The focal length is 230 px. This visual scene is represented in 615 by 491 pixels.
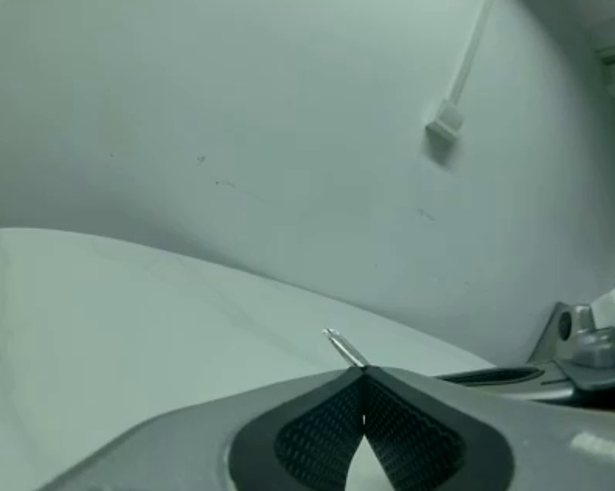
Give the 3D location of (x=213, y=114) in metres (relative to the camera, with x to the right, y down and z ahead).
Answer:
(-0.235, -0.307, 0.529)

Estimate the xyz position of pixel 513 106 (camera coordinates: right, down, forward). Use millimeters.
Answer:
(677, -509, 541)

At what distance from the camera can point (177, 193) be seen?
0.56 metres

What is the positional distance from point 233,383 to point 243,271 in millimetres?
359

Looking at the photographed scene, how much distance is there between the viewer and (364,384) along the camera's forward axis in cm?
9.1

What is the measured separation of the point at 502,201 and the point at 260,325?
2.641 feet

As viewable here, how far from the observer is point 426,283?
631 mm

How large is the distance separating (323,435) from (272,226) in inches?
20.80

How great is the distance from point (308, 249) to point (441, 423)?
1.797ft

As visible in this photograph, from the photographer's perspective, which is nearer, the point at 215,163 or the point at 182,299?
the point at 182,299

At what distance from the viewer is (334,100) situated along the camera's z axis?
53.3 cm

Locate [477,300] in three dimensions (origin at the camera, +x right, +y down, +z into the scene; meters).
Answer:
(0.583, 0.197, 0.659)

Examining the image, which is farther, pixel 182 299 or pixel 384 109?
pixel 384 109

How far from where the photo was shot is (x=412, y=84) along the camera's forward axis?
1.734 ft

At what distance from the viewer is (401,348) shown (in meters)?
0.46

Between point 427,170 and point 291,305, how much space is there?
0.50 metres

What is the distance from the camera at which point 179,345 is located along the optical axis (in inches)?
10.78

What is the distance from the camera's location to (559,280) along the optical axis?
0.69 meters

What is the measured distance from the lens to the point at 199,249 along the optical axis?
57.9cm

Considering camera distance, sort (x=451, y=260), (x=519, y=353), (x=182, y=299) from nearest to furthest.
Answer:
1. (x=182, y=299)
2. (x=451, y=260)
3. (x=519, y=353)

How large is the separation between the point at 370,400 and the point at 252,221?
52.7 cm

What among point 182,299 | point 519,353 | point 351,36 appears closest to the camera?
point 182,299
